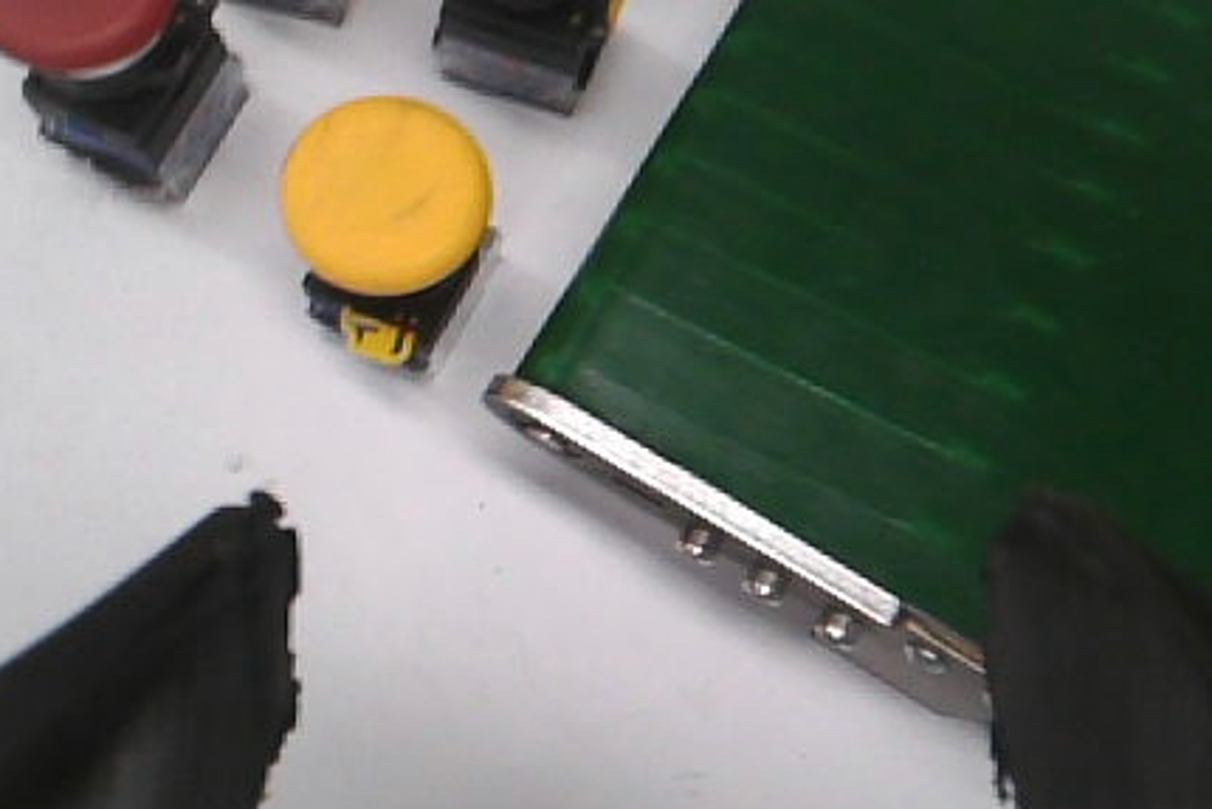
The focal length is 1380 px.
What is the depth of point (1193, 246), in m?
0.264
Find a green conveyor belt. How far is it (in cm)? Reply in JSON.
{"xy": [1016, 198], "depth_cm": 26.3}
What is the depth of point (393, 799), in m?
0.285
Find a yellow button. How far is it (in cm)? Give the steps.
Location: (387, 181)
Edge pixels: (283, 195), (491, 195)
Apparent size = 491 - 283 = 208 px
Physical size ~ 3.7 cm
Distance = focal length * physical size / apparent size = 1380 * 3.7 / 208 = 24.5 cm
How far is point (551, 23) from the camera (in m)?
0.298
